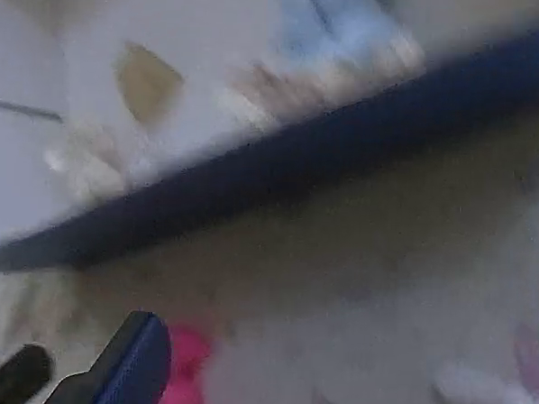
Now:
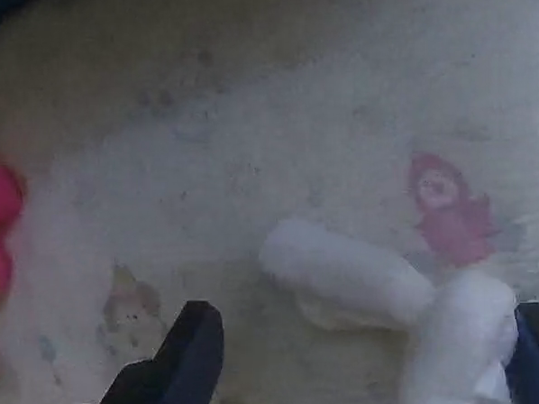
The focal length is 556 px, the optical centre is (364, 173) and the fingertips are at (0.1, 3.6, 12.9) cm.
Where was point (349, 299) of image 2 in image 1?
out of view
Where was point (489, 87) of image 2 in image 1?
out of view
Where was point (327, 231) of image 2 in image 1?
[464, 372]
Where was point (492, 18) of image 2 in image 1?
out of view
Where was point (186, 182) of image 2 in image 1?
[371, 340]
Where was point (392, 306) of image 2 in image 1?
out of view
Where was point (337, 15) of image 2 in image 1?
[478, 241]
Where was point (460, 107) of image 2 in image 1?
out of view
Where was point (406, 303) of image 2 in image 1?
out of view
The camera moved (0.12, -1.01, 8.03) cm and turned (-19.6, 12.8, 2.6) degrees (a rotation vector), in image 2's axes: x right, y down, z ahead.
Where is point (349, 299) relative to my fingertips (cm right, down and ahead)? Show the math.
Same point in image 1: out of view, so can't triangulate
Estimated depth: about 11.4 cm
Right of the camera = (x - centre x) * depth / focal length = (349 - 364) * 11.4 / 556 = -0.3 cm
Down from the camera = (y - centre y) * depth / focal length = (299 - 173) * 11.4 / 556 = 2.6 cm
From the fingertips = (right, down, depth) - fingertips = (-0.3, 2.6, 11.4) - (0.1, 3.6, 12.9) = (-0.4, -1.0, -1.5) cm
Between the fingers? maybe
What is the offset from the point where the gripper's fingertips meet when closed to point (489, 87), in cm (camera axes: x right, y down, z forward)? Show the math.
Same point in image 1: out of view, so can't triangulate
Estimated depth: about 11.1 cm
Right of the camera = (x - centre x) * depth / focal length = (489 - 364) * 11.1 / 556 = 2.5 cm
Down from the camera = (y - centre y) * depth / focal length = (87 - 173) * 11.1 / 556 = -1.7 cm
From the fingertips = (right, down, depth) - fingertips = (2.5, -1.7, 11.1) - (0.1, 3.6, 12.9) = (2.4, -5.3, -1.8) cm
Between the fingers? no
